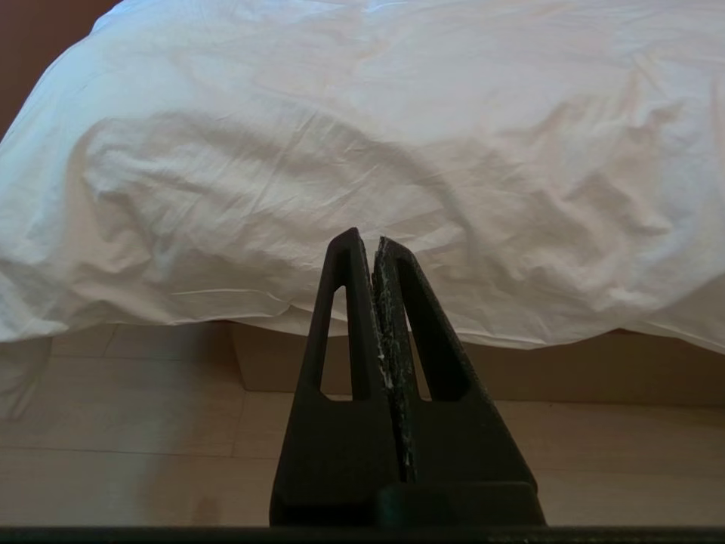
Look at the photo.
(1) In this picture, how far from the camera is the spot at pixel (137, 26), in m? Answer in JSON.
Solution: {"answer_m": 0.587}
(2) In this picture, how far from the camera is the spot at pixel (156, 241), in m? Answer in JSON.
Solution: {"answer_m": 0.509}
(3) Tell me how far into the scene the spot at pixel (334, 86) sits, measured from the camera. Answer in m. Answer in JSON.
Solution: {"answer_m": 0.505}
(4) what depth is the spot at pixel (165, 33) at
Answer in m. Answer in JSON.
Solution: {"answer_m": 0.569}
